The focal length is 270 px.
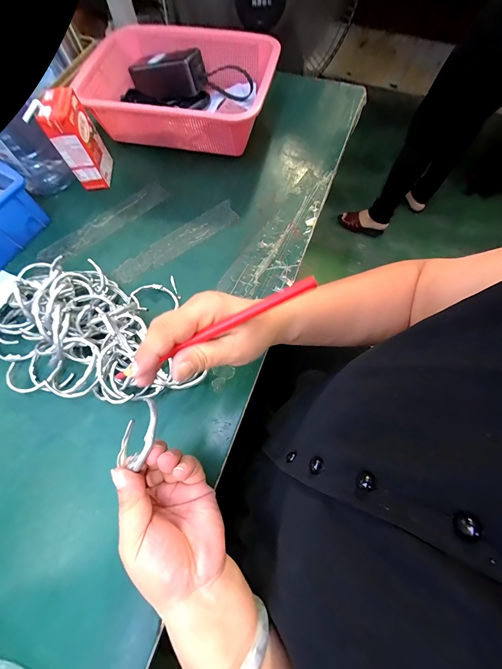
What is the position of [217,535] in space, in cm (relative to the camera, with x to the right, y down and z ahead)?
(-2.6, 15.3, 20.8)

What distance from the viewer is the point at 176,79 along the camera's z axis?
44.7 cm

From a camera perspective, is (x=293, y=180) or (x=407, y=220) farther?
(x=407, y=220)

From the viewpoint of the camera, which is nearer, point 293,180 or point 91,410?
point 91,410

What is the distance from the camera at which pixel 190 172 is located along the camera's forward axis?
17.60 inches

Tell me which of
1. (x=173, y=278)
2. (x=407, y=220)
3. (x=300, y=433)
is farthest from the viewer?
(x=407, y=220)

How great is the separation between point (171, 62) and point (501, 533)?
2.167 feet

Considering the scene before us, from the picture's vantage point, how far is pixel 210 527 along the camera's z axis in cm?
20.9

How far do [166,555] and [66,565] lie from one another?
0.564ft

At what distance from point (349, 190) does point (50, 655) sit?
161.6 cm

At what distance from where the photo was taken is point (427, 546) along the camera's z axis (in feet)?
0.438

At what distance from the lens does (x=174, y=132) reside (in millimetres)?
426

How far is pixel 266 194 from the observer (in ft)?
1.416

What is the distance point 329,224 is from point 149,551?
51.91 inches

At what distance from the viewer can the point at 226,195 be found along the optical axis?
429mm

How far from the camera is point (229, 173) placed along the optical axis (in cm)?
44.4

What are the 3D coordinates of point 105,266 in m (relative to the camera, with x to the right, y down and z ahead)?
(-0.207, -0.097, 0.388)

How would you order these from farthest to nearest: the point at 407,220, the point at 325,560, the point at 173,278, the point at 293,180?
the point at 407,220, the point at 293,180, the point at 173,278, the point at 325,560

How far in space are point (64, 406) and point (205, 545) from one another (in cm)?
23.0

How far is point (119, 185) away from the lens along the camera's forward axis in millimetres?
446

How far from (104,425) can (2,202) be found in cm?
32.6

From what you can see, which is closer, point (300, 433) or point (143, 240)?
point (300, 433)

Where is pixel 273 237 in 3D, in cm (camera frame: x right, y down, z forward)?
(3.3, -14.4, 40.2)
